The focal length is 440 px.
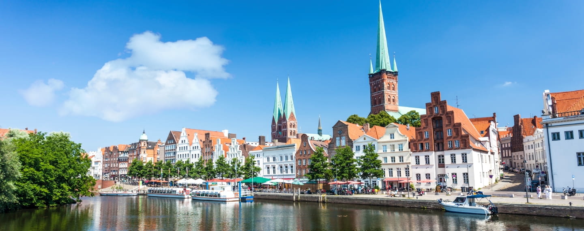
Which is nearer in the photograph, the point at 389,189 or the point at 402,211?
the point at 402,211

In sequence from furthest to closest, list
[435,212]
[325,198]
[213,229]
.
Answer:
1. [325,198]
2. [435,212]
3. [213,229]

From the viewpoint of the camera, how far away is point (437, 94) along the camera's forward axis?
7006 centimetres

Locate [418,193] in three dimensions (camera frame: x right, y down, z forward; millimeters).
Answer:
(17325, 10617, 59688)

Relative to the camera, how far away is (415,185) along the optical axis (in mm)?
70688

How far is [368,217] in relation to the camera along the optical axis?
152 feet

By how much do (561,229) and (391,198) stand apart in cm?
2279

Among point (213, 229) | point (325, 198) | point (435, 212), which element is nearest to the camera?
point (213, 229)

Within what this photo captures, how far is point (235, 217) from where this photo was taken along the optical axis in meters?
50.7

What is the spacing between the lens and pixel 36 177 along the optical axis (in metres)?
56.7

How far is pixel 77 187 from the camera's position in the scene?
226 feet

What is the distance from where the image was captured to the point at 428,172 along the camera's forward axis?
70.0 m

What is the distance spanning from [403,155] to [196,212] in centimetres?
3580

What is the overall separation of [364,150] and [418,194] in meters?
12.9

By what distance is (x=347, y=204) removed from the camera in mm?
60562

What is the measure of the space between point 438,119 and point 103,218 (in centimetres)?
5102

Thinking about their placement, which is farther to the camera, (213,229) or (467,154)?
(467,154)

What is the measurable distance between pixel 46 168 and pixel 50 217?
1036 centimetres

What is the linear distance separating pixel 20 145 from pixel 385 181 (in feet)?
180

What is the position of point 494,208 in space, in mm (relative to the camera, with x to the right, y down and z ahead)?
(21037, 9624, 45344)

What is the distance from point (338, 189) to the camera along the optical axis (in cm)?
7369

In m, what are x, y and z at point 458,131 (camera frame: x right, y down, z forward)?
(25.67, 2.54, 67.50)

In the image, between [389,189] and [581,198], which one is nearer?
[581,198]
